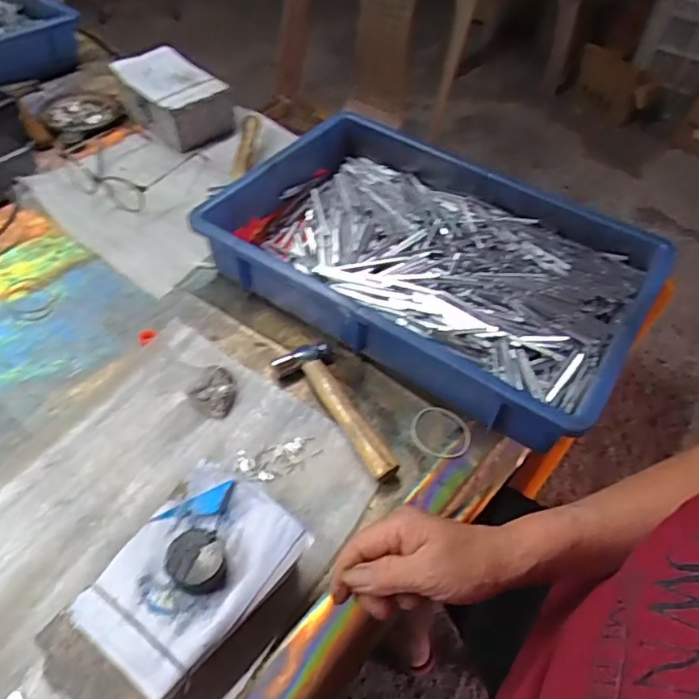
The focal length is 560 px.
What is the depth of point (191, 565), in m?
0.369
